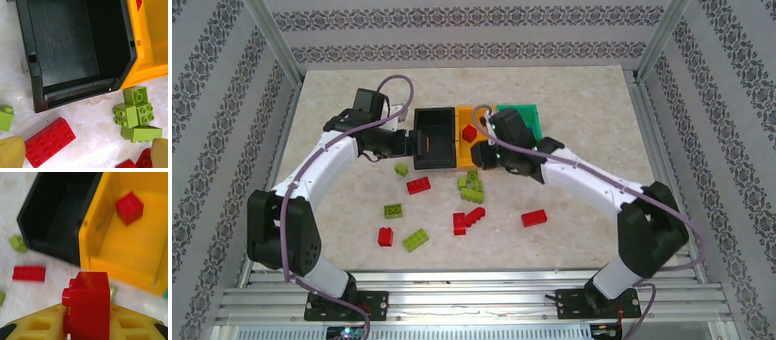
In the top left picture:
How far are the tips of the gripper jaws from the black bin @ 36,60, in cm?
about 8.7 centimeters
